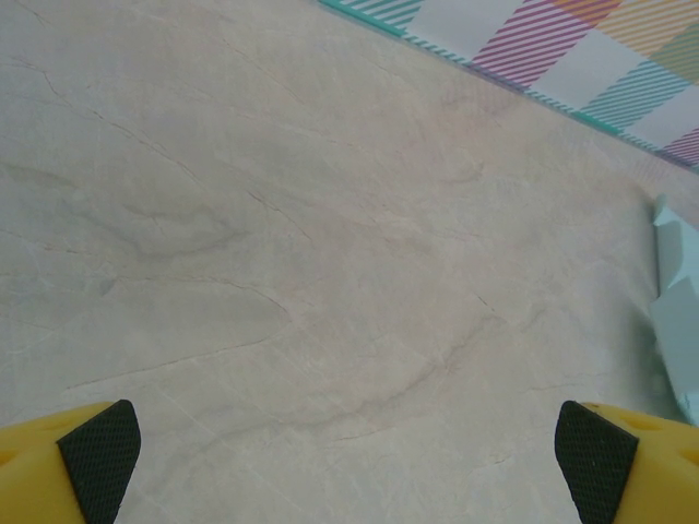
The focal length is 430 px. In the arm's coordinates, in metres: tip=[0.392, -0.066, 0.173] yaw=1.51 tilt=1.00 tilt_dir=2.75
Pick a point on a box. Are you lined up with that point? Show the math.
Box: pixel (677, 317)
Spot straight below the gripper: (210, 455)
Error right in the picture ≈ 0.379 m
Error up in the picture ≈ 0.111 m
Picture right, in the arm's axes = (cos(yaw), sin(yaw)) = (cos(1.51), sin(1.51)) = (0.061, 0.998)
Picture up, in the arm's axes = (-sin(yaw), cos(yaw)) = (-0.998, 0.061)
Move = error right × picture right + error up × picture up = 0.379 × (0.061, 0.998) + 0.111 × (-0.998, 0.061) = (-0.088, 0.385) m
Goal = tip + move = (0.392, -0.066) + (-0.088, 0.385) = (0.304, 0.319) m
Length of the move = √((-0.088)² + 0.385²) = 0.395 m
Lined up (within 0.02 m)? 0.395 ≥ 0.02, so no
